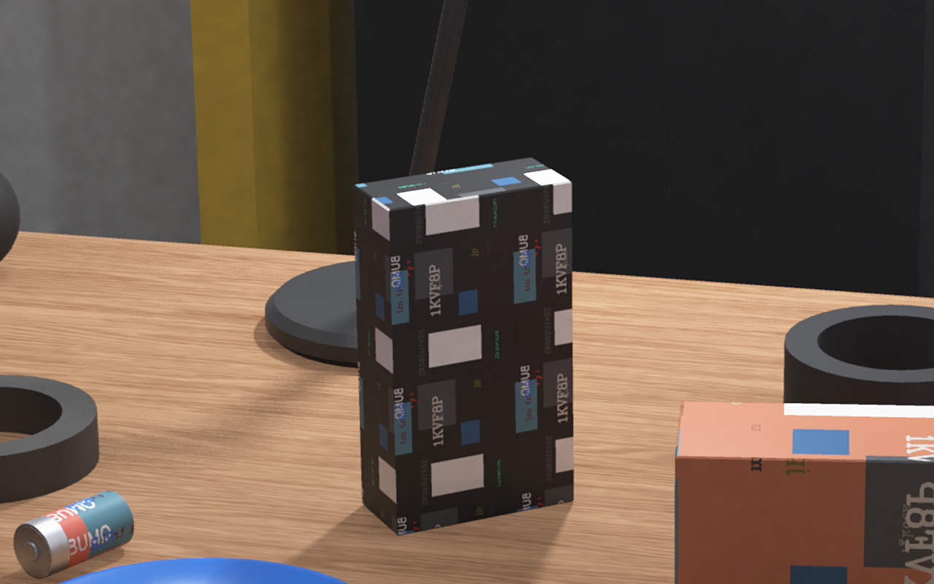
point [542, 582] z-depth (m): 1.57
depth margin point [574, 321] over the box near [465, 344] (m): 0.28
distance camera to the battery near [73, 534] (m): 1.58
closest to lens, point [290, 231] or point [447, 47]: point [447, 47]
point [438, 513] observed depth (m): 1.63
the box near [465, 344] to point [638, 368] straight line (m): 0.23
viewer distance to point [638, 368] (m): 1.82
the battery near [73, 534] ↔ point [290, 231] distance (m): 1.88
